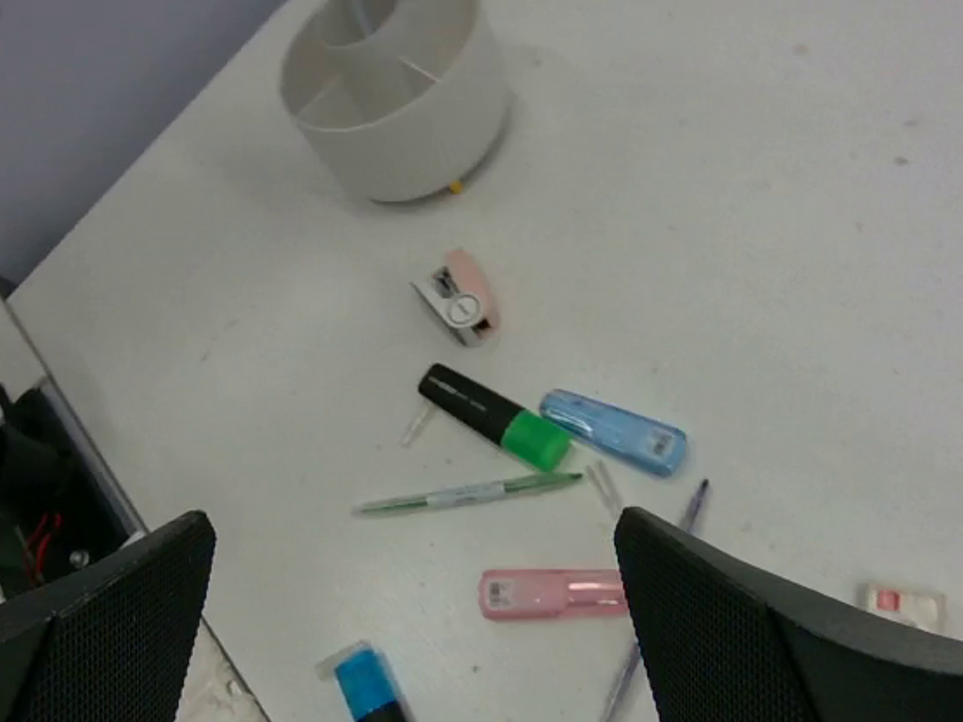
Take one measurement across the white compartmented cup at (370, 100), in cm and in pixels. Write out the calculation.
Real size ~ 15.4 cm
Edges: (285, 100), (507, 100)
Size in pixels = 507 - 285 = 222 px
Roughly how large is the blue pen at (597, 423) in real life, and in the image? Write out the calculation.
Real size ~ 8.6 cm
Edges: (541, 401), (683, 458)
Size in pixels = sqrt((683 - 541)**2 + (458 - 401)**2) = 153 px
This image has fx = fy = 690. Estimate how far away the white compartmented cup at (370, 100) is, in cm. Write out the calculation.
Depth = focal length * real size / size in pixels = 690 * 15.4 / 222 = 47.9 cm
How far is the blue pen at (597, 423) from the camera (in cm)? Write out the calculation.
Depth = focal length * real size / size in pixels = 690 * 8.6 / 153 = 38.8 cm
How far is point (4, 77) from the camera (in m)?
0.60
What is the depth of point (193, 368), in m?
0.54
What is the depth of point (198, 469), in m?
0.50
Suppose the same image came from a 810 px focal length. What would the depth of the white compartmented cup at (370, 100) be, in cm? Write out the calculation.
Depth = focal length * real size / size in pixels = 810 * 15.4 / 222 = 56.2 cm
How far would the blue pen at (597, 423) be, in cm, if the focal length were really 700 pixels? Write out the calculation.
Depth = focal length * real size / size in pixels = 700 * 8.6 / 153 = 39.3 cm
